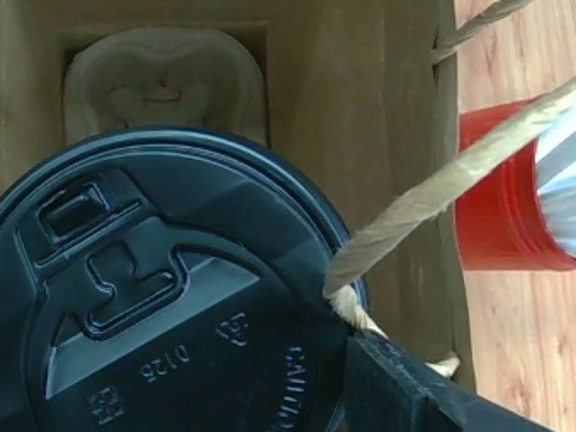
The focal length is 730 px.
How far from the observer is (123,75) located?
37.2 cm

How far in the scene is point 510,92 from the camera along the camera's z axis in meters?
0.646

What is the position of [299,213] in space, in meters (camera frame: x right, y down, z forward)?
(0.002, 0.000, 0.145)

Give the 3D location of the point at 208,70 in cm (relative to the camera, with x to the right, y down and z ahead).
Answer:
(-4.2, -7.5, 38.0)

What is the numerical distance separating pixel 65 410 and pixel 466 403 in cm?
7.6

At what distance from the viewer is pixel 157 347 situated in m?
0.139

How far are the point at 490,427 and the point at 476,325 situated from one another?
1.750ft

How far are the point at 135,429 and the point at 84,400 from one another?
0.012 meters

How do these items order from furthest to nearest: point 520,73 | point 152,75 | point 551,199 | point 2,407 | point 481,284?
point 520,73 → point 481,284 → point 551,199 → point 152,75 → point 2,407

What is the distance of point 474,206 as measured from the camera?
446 mm

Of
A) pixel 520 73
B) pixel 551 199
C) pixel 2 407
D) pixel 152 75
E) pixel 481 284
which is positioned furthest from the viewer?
pixel 520 73

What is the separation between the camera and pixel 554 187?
0.405 metres

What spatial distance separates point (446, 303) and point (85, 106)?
0.246 m

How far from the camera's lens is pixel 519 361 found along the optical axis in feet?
2.088

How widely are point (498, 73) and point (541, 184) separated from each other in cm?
25.1

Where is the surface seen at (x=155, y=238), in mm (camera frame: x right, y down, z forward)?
(-26, 4, 139)

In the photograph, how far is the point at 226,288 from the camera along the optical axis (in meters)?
0.142

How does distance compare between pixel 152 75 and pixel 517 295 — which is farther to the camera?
pixel 517 295

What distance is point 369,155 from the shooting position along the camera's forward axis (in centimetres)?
24.0

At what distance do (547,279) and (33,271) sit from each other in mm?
596

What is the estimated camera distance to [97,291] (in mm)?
137

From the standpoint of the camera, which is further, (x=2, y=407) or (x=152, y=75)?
(x=152, y=75)

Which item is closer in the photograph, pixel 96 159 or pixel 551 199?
pixel 96 159
